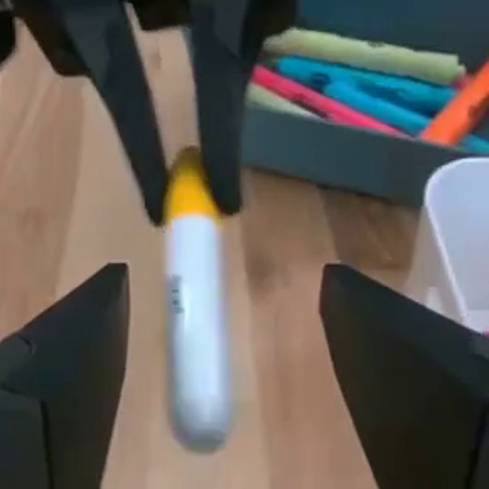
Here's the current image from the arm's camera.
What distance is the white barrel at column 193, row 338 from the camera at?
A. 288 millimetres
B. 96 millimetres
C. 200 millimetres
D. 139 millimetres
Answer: B. 96 millimetres
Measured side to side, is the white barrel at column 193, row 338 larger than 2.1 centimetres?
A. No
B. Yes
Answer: A. No
